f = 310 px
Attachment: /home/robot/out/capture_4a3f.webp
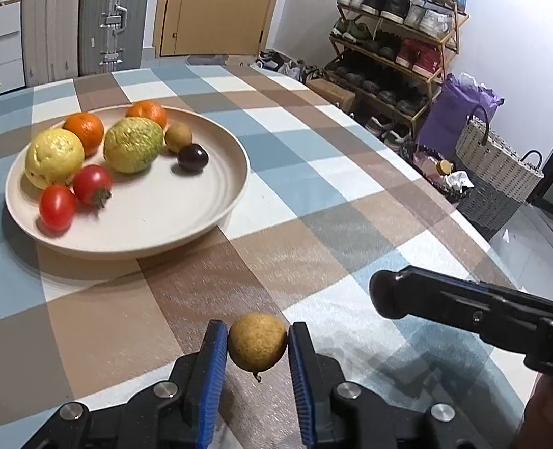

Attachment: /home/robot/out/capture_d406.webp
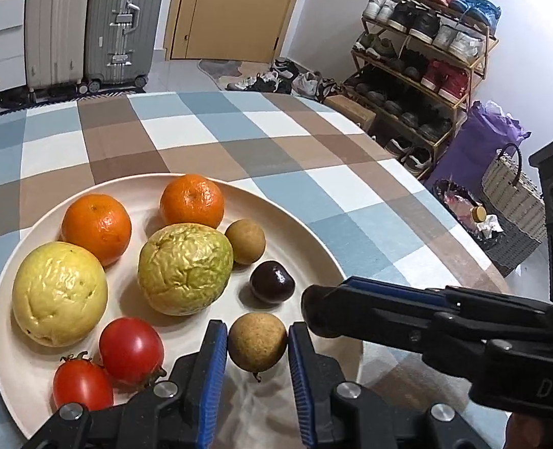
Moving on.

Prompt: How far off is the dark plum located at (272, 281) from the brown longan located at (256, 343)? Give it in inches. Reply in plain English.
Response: It comes to 2.4 in.

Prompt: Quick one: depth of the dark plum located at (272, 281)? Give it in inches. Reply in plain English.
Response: Somewhere near 6.8 in.

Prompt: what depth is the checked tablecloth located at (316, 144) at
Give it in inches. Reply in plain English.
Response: 14.5 in or so.

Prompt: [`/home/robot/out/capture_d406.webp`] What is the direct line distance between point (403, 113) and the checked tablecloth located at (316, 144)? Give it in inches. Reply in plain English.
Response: About 51.1 in, straight-line.

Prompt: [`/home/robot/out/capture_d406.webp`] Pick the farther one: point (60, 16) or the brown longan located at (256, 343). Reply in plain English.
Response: Point (60, 16), I'd say.

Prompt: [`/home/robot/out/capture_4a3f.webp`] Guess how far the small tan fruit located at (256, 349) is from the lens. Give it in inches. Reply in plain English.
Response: 4.5 in or so.

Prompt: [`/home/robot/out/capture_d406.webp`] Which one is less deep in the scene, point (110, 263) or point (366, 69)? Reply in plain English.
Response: That would be point (110, 263).

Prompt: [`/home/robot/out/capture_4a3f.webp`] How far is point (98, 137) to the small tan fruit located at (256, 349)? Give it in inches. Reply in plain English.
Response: Estimated: 9.0 in.

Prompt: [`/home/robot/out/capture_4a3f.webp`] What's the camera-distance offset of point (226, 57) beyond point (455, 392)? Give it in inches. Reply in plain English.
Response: 80.0 in.

